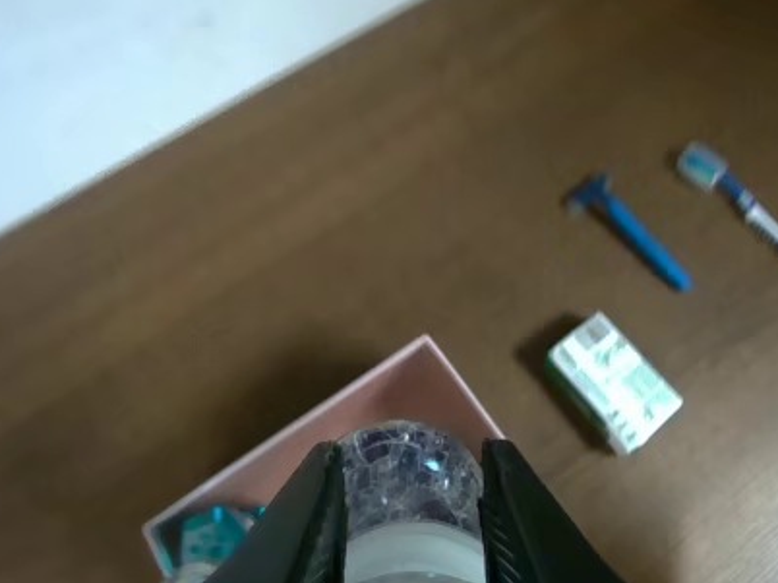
how long is the small green-and-white box
[A] 3.3 in
[B] 7.3 in
=> A
Estimate the distance from the camera to the toothbrush at column 701, row 165.
[A] 12.9 in
[B] 20.7 in
=> B
would the small green-and-white box be more than 1.4 in across
[A] Yes
[B] No
=> A
